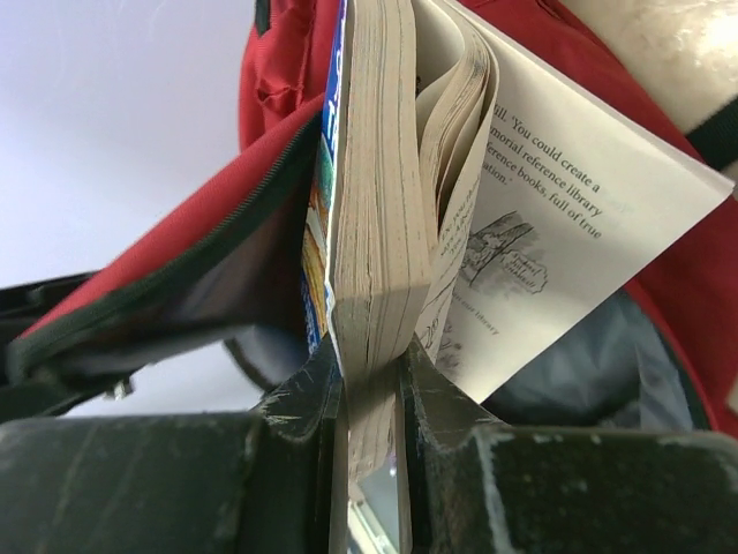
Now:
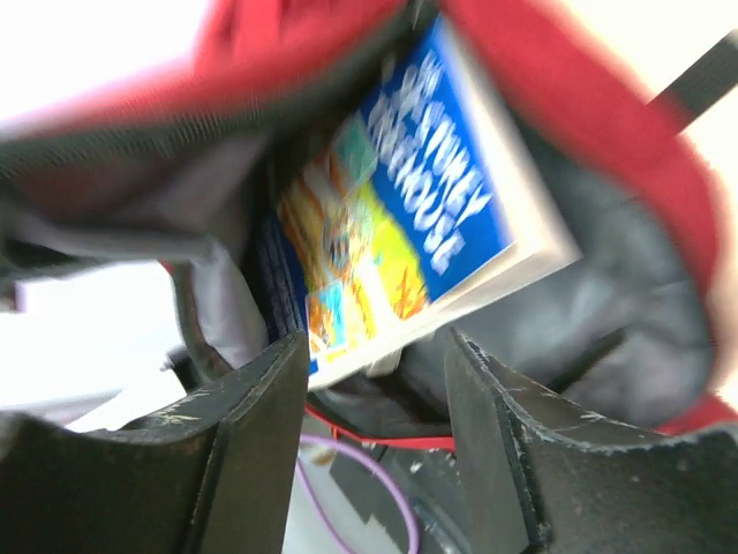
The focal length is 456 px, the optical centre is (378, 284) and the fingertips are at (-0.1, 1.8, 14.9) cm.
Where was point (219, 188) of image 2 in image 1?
[239, 280]
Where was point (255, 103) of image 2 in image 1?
[227, 219]
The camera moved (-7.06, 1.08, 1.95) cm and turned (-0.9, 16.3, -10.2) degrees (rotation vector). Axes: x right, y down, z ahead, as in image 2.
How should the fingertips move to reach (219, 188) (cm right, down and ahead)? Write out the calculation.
In image 1: (239, 280)
Lens distortion: small
Corrected for the turn = (239, 280) rotated by (0.9, -16.3, 10.2) degrees = (84, 231)
Parallax in x = 84 - 219 = -135 px
Pixels from centre = 84 - 378 = -294 px
Depth = (focal length * move right - pixels from centre * move ahead) / parallax = (456 * (-7.06) - (-294) * 1.95) / (-135) = (-3219.36 - (-573.3)) / (-135) = -2646.06 / (-135) = 19.6 cm
Right of the camera = (x - centre x) * depth / focal length = (219 - 378) * 19.6 / 456 = -6.8 cm
Down from the camera = (y - centre y) * depth / focal length = (188 - 284) * 19.6 / 456 = -4.1 cm
Offset = (right, down, depth) - fingertips = (-6.8, -4.1, 19.6) - (-0.1, 1.8, 14.9) = (-6.7, -5.9, 4.7) cm
Between the fingers? no
